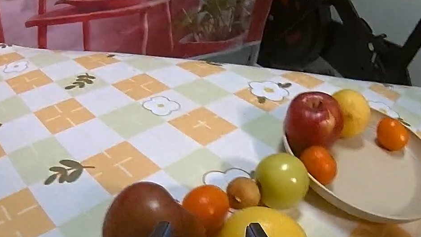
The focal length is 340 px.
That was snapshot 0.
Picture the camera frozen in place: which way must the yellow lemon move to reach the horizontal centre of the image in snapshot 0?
Left
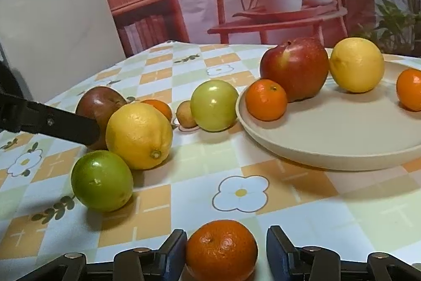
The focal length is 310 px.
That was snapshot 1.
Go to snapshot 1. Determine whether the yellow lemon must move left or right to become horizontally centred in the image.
Right
